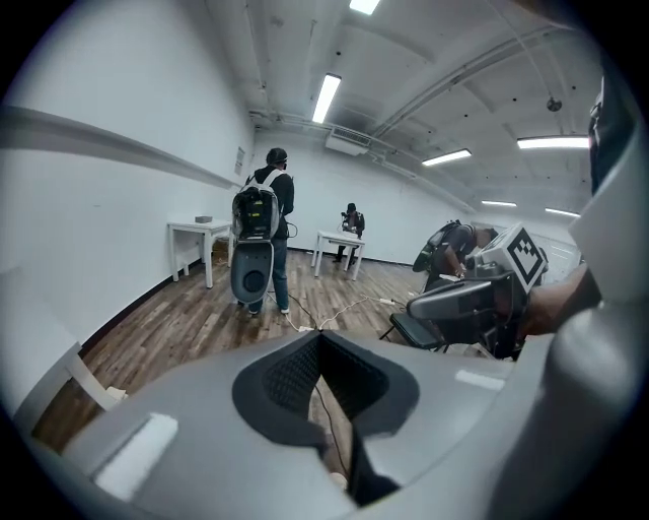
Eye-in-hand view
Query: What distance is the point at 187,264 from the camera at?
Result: The point at 187,264 is at a depth of 178.4 centimetres.
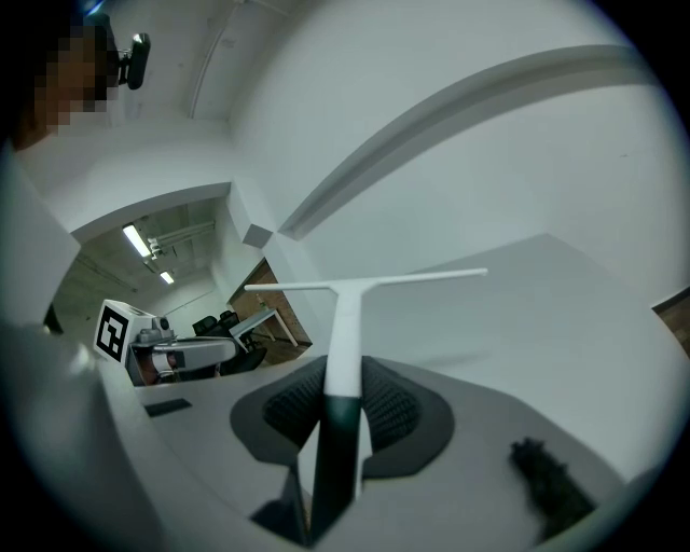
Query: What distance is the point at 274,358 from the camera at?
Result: The point at 274,358 is at a depth of 245.2 centimetres.
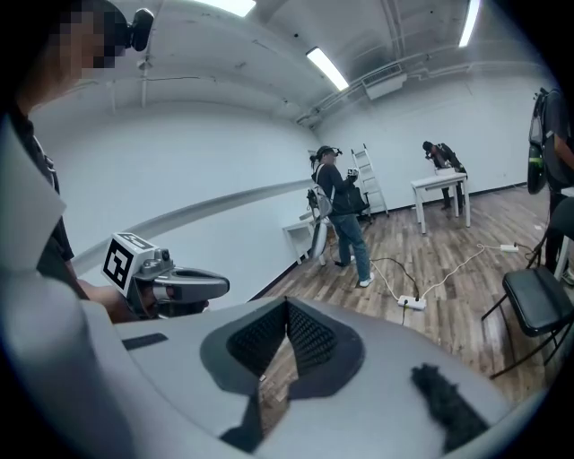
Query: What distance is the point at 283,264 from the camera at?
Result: The point at 283,264 is at a depth of 229.3 centimetres.
